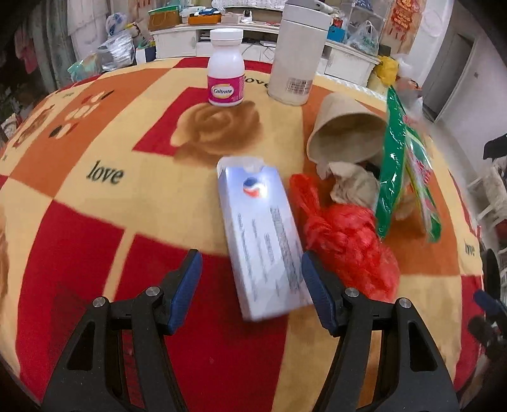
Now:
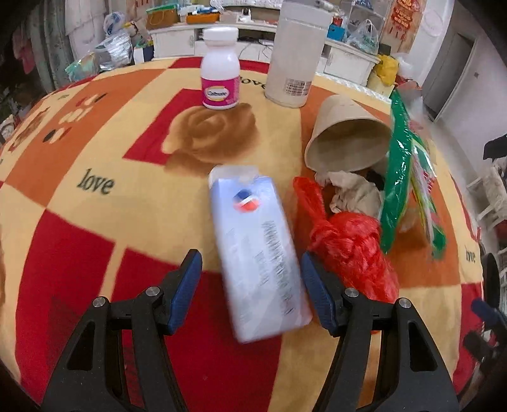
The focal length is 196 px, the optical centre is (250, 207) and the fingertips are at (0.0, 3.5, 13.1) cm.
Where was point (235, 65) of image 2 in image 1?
[240, 64]
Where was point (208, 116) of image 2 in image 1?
[214, 112]
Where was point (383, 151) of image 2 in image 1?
[380, 143]
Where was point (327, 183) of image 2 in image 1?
[328, 174]
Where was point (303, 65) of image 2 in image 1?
[305, 65]
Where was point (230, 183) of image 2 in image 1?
[237, 172]
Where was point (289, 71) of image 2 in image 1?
[291, 71]
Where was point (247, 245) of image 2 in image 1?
[253, 228]
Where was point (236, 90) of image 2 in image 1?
[241, 88]
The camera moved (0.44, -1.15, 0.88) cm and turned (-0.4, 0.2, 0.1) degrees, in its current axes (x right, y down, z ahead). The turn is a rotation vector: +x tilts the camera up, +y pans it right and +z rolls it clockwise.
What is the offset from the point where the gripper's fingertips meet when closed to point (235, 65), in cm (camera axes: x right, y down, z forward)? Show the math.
Same point in image 1: (240, 64)
Lens distortion: too large to triangulate
Depth by eye ~ 19.3 cm
Right of the camera ~ -1.8 cm
Down from the camera ~ -17.3 cm
Offset = (right, down, depth) - fingertips = (-1.8, -17.3, 19.3) - (0.0, 3.5, 13.1) = (-1.8, -20.8, 6.2) cm
Between the fingers? no
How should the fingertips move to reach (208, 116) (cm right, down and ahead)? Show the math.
Same point in image 1: (214, 112)
Lens distortion: too large to triangulate
Depth by eye ~ 21.9 cm
Right of the camera ~ -5.2 cm
Down from the camera ~ -11.2 cm
Offset = (right, down, depth) - fingertips = (-5.2, -11.2, 21.9) - (0.0, 3.5, 13.1) = (-5.2, -14.7, 8.8) cm
Between the fingers? no
